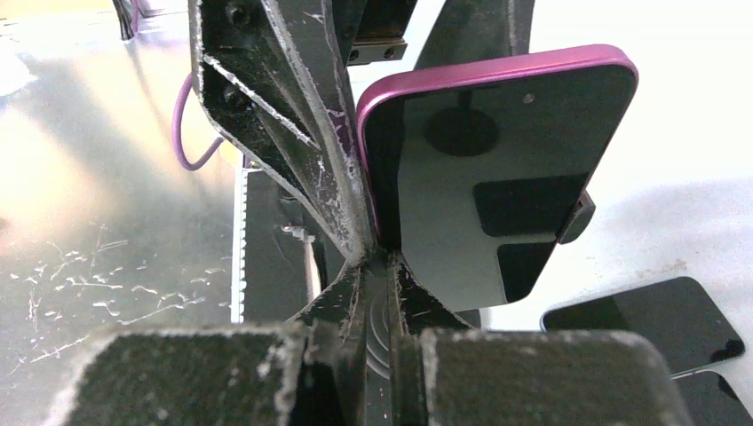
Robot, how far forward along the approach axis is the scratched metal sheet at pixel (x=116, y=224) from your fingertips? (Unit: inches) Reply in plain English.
The along-axis distance from the fingertips to the scratched metal sheet at pixel (x=116, y=224) works out to 6.2 in.
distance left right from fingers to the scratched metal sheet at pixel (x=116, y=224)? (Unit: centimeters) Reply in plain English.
The left/right gap between the gripper fingers and the scratched metal sheet at pixel (x=116, y=224) measures 27.0 cm left.
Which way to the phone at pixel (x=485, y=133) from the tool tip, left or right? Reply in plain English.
With the gripper as reference, the phone at pixel (x=485, y=133) sits to the right.
